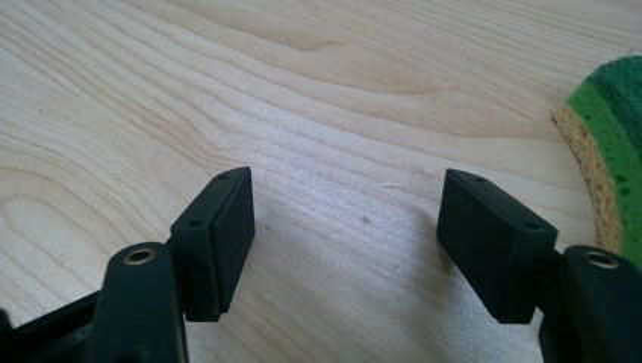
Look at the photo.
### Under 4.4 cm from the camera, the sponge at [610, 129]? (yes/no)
no

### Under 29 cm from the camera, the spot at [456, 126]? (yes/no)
yes

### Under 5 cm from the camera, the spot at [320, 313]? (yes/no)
no

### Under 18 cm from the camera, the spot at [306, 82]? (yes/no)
yes

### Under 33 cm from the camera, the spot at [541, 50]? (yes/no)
yes

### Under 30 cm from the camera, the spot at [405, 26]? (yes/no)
yes

